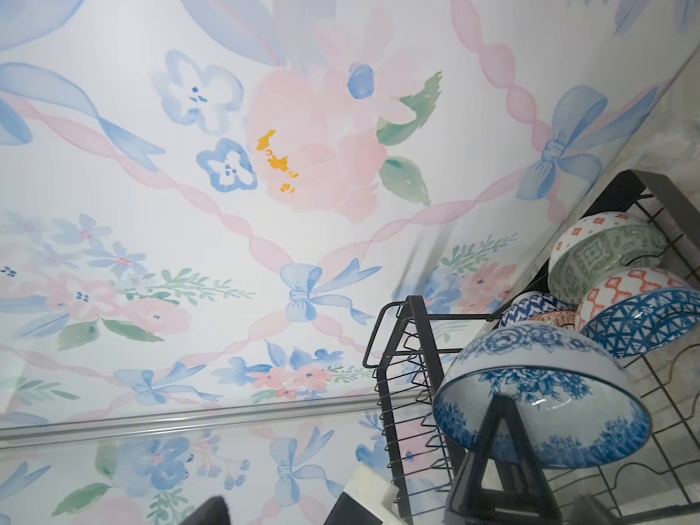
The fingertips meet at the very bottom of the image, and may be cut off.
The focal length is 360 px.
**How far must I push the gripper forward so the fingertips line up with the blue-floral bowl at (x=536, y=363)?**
about 0.081m

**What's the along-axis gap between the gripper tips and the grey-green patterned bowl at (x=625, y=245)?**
about 0.307m

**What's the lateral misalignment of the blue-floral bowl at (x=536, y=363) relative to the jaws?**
right by 0.067m

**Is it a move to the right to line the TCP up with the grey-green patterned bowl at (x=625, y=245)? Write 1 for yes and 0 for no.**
1

